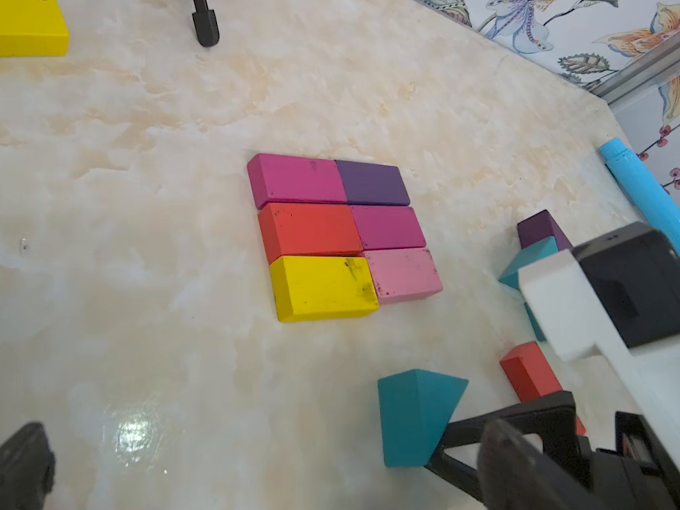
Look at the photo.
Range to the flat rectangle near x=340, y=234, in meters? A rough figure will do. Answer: 0.26 meters
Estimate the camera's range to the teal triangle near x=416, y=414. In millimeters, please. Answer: 231 millimeters
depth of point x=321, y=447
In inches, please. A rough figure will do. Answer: 9 inches
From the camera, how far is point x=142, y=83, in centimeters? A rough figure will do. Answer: 23 centimeters
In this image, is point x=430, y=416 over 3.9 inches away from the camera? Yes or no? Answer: yes
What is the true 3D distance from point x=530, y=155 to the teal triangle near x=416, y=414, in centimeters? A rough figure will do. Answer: 37 centimeters
